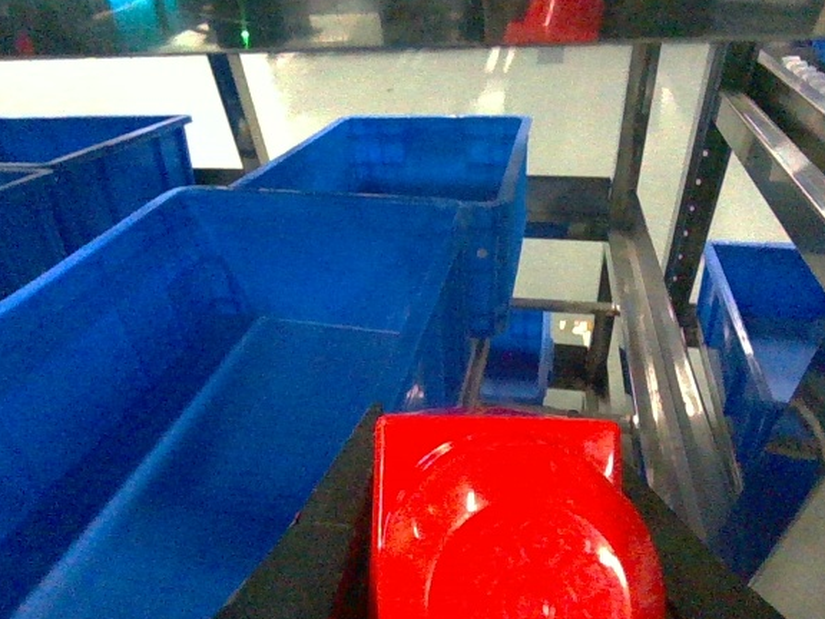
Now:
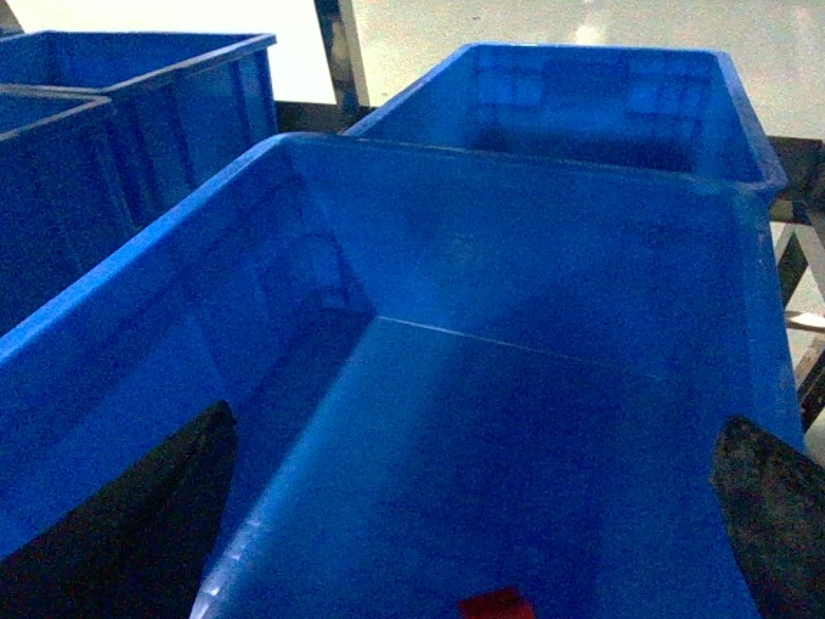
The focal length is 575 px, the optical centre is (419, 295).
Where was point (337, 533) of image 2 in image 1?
[218, 451]
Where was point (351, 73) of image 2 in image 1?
[253, 145]
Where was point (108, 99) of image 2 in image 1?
[49, 171]
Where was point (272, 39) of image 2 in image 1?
[188, 119]
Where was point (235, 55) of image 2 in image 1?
[156, 132]
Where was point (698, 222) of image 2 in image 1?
[446, 228]
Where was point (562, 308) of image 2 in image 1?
[381, 297]
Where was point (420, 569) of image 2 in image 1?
[272, 465]
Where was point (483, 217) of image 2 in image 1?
[319, 236]
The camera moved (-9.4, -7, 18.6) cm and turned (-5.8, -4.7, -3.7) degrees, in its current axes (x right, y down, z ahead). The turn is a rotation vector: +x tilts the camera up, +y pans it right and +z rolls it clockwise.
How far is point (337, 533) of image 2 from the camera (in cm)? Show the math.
In image 1: (218, 451)
Lens distortion: small
With the camera's turn undone = (218, 451) rotated by (5.8, 4.7, 3.7) degrees = (266, 376)
Shift in y = 376 - 533 = -157 px
Pixels from centre = 376 - 295 = 81 px
Depth = (focal length · move down - pixels from centre · move ahead) / shift = (575 · (-7) - 81 · 18.6) / (-157) = (-4025 - 1506.6) / (-157) = -5531.6 / (-157) = 35.2 cm
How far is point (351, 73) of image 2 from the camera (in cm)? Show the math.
In image 1: (253, 145)
Lens distortion: small
With the camera's turn undone = (253, 145) rotated by (5.8, 4.7, 3.7) degrees = (310, 75)
Shift in x = 310 - 351 = -41 px
Pixels from centre = 310 - 419 = -109 px
Depth = (focal length · move right - pixels from centre · move ahead) / shift = (575 · (-9.4) - (-109) · 18.6) / (-41) = (-5405 - (-2027.4)) / (-41) = -3377.6 / (-41) = 82.4 cm
